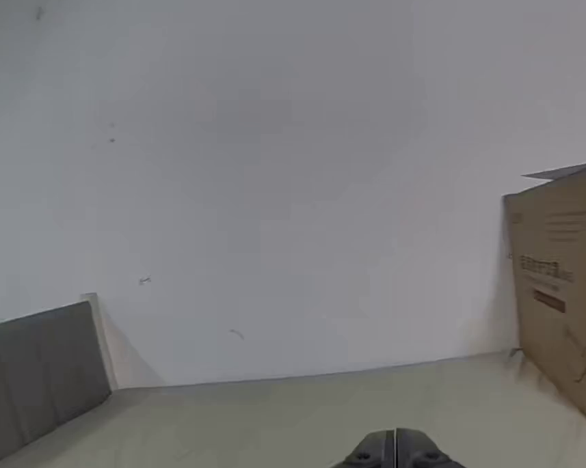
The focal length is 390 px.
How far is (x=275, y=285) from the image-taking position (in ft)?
4.17

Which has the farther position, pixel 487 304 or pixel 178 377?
pixel 178 377

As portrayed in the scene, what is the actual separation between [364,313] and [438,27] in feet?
3.27

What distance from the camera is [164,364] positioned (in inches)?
54.27

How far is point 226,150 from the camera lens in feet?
4.32

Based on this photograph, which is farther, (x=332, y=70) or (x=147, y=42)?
(x=147, y=42)

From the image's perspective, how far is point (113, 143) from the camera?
1.44 meters

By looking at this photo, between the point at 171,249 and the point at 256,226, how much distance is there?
330mm

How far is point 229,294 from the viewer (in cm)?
131.1

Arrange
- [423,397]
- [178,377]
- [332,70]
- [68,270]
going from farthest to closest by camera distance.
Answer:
[68,270], [178,377], [332,70], [423,397]

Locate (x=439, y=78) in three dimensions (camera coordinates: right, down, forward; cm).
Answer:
(44.9, -51.8, 114.3)

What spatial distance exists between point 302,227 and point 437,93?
0.62 metres

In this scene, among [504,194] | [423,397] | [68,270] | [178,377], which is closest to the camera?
[423,397]

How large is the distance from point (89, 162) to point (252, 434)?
122.6 centimetres

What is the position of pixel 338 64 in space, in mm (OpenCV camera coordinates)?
(127, -568, 1226)

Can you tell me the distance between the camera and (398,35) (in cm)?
117.7

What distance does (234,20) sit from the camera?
1.32m

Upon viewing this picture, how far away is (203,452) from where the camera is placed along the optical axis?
777 mm

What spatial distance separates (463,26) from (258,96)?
737 mm

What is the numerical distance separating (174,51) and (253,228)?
2.513 feet

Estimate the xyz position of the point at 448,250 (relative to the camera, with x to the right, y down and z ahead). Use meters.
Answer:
(0.481, 0.047, 1.135)

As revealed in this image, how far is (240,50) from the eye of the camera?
1.31 metres

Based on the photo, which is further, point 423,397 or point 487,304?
point 487,304
